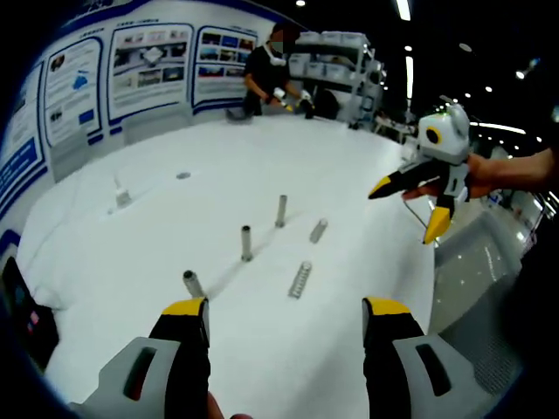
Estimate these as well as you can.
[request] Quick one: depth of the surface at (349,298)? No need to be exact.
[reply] Somewhere near 22cm.
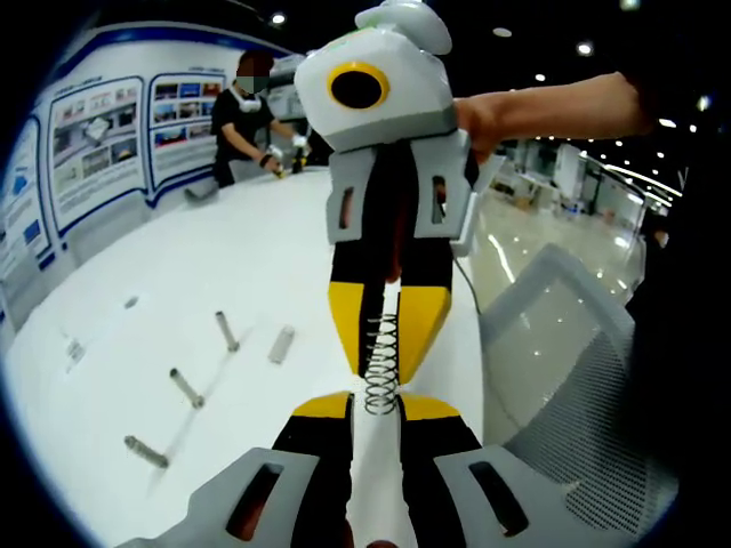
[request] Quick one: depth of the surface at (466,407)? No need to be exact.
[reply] Somewhere near 22cm.
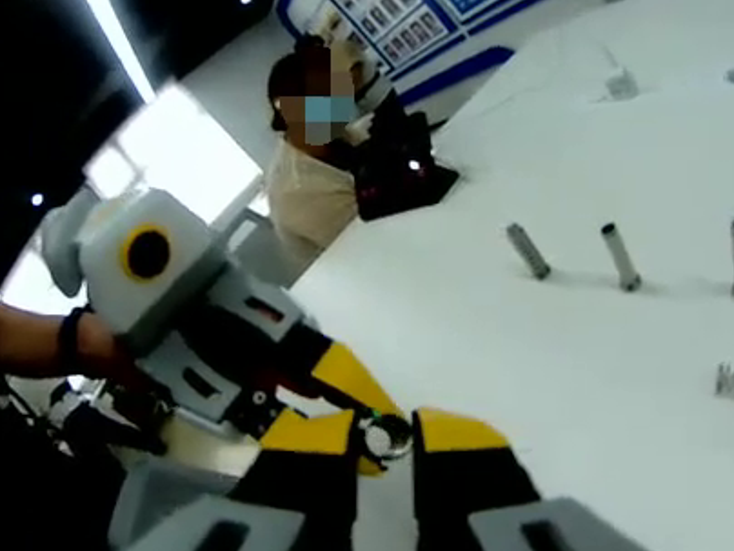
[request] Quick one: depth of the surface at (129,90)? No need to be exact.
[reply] Somewhere near 350cm.
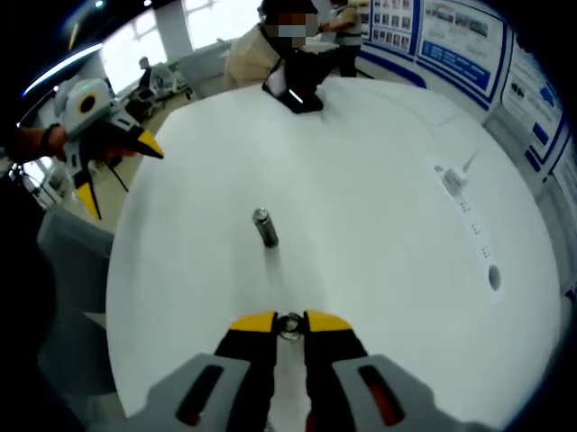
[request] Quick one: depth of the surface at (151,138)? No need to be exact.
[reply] Somewhere near 17cm.
